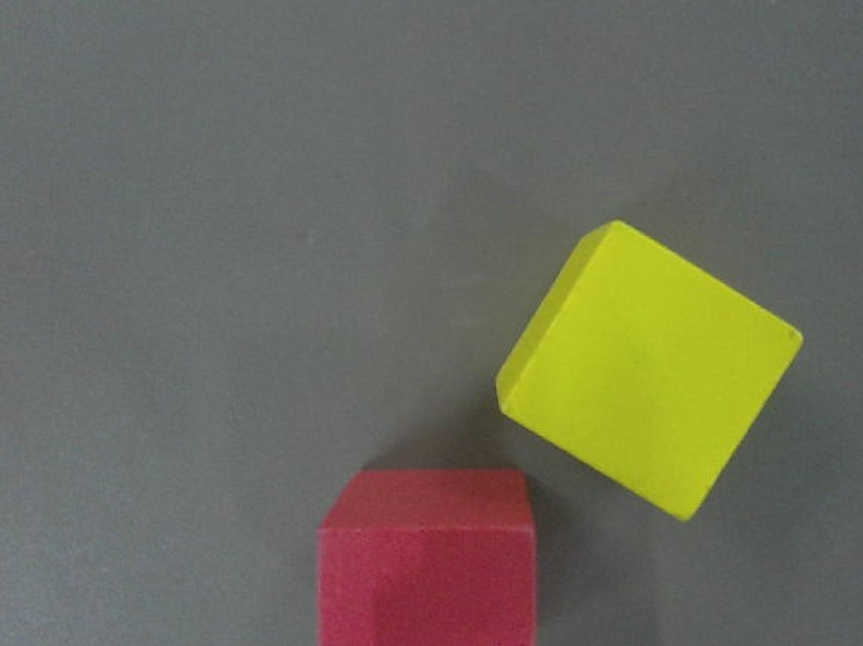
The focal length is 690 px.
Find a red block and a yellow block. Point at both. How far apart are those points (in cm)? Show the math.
Red block: at (426, 551), depth ≈ 15.5 cm
Yellow block: at (645, 367), depth ≈ 15.2 cm
Offset in the image plane ≈ 6.4 cm
Depth offset = 15.5 − 15.2 = 0.3 cm
Straight-line distance = √(offset in the image plane² + depth offset²) = √(6.4² + 0.3²) = 6.4 cm
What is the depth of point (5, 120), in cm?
20.1
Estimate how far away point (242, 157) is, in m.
0.20
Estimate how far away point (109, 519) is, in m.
0.21
